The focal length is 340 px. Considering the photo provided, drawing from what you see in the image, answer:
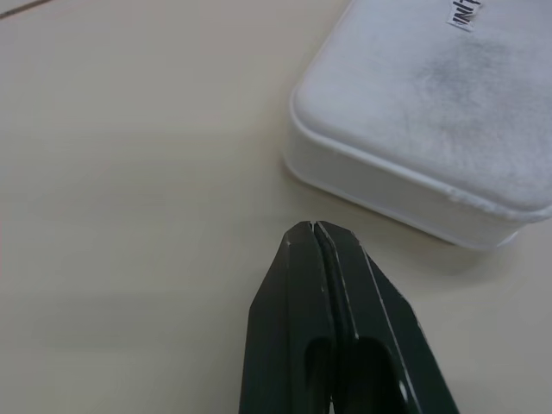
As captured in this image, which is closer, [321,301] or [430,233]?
[321,301]

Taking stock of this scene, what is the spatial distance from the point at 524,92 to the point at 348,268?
89mm

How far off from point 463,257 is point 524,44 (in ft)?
0.253

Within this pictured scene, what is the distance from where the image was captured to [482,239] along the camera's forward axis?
10.4 cm

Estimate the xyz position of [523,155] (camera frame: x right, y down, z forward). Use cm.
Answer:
(6.9, -1.5, 9.3)

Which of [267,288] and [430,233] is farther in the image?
[430,233]

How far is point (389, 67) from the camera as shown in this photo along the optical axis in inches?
4.21

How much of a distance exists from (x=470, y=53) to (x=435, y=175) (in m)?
0.053

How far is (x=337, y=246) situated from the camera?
0.073 m

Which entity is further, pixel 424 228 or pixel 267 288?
pixel 424 228

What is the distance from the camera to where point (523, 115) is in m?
0.100

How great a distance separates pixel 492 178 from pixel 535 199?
12mm

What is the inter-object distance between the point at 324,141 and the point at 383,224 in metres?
0.038

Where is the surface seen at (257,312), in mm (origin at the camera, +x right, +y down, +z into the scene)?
(-4, 20, 65)

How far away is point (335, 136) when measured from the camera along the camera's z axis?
0.318ft

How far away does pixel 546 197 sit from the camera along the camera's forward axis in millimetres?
88

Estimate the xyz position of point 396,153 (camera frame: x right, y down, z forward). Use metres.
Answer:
(0.033, -0.015, 0.093)

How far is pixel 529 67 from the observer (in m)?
0.110

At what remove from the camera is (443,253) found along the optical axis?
112 millimetres

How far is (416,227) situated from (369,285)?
5.5 centimetres

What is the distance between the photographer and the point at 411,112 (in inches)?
3.89
